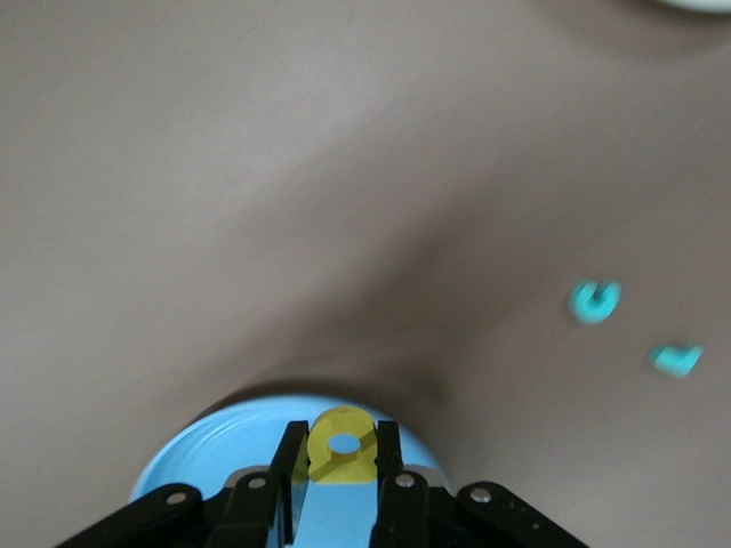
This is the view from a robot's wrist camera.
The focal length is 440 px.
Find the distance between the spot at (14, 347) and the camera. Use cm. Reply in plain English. From where the picture was taken, the spot at (14, 347) is about 25.9cm away.
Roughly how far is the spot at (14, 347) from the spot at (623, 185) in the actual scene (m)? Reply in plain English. The spot at (14, 347) and the spot at (623, 185) are 0.368m apart.
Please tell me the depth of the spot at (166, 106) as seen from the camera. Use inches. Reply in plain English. In this image, the depth of the spot at (166, 106) is roughly 9.1in.
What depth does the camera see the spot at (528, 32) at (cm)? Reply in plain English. In camera coordinates, the spot at (528, 32) has a depth of 23.0cm.
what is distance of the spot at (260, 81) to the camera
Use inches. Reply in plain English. Looking through the camera, the spot at (260, 81) is about 9.0in away.
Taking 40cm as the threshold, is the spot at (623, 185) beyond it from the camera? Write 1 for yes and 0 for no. 0
